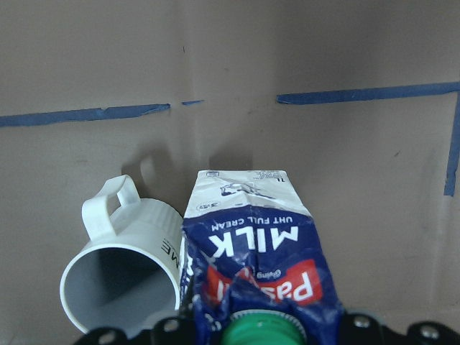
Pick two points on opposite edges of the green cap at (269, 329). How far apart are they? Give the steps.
True size ~ 2.6 cm
Opposite edges: (226, 329), (297, 329)
Size in pixels = 297 - 226 = 71 px
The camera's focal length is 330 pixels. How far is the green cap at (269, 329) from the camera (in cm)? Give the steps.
Distance = focal length * true size / size in pixels = 330 * 2.6 / 71 = 12.1 cm
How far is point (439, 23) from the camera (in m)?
0.272
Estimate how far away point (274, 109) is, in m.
0.288
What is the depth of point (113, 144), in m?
0.291
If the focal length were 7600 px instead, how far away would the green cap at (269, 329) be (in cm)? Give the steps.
Distance = focal length * true size / size in pixels = 7600 * 2.6 / 71 = 278.3 cm
